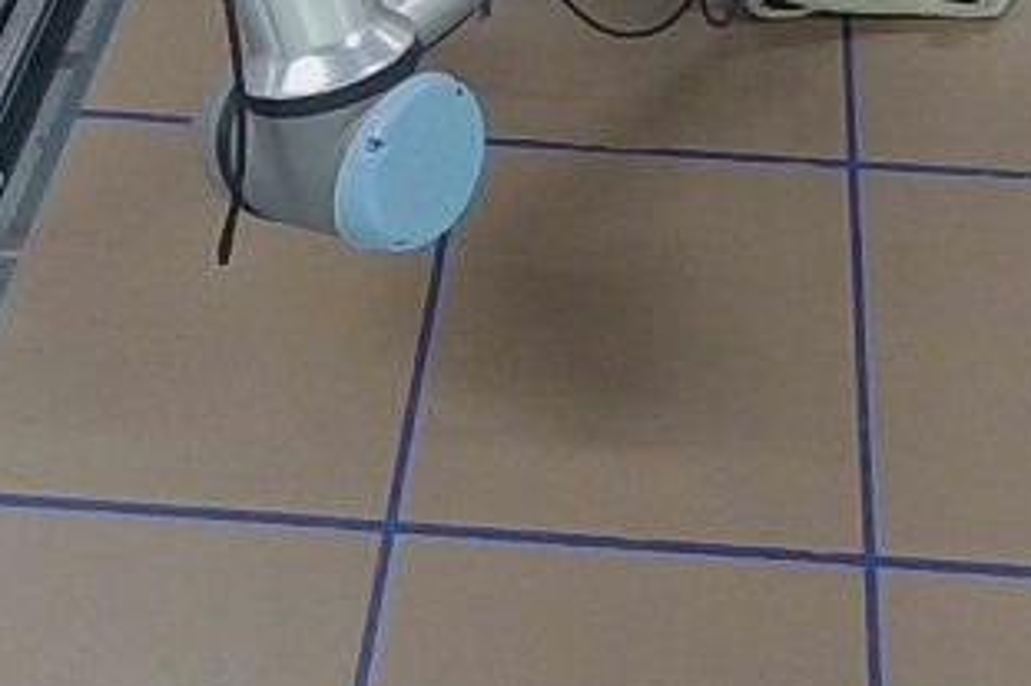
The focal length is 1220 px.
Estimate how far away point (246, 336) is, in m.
1.119
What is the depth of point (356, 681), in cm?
95.1
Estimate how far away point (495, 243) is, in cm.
118.3
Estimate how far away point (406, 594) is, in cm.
98.7
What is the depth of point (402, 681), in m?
0.952
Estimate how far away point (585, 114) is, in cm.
126.9
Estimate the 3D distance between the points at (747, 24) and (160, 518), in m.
0.764
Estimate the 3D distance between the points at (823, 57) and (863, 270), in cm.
26.5
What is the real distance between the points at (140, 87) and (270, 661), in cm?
61.9
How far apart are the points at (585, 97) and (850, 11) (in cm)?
31.2
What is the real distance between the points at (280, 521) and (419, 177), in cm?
41.7
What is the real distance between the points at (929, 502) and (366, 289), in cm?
54.1
